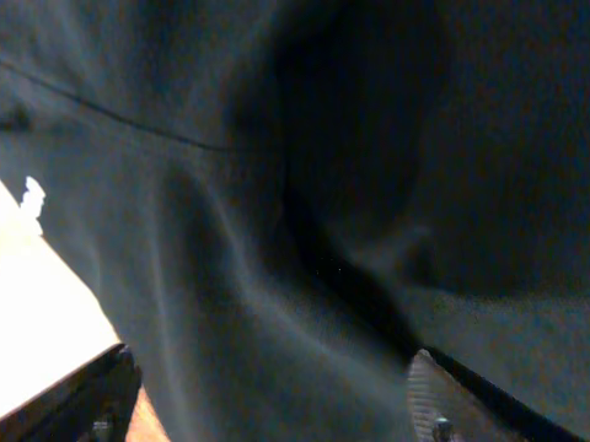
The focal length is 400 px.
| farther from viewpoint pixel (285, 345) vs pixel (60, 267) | pixel (60, 267) |
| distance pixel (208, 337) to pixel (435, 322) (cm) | 7.1 |
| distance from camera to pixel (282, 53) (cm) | 10.5 |
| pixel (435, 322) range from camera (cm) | 11.6 |
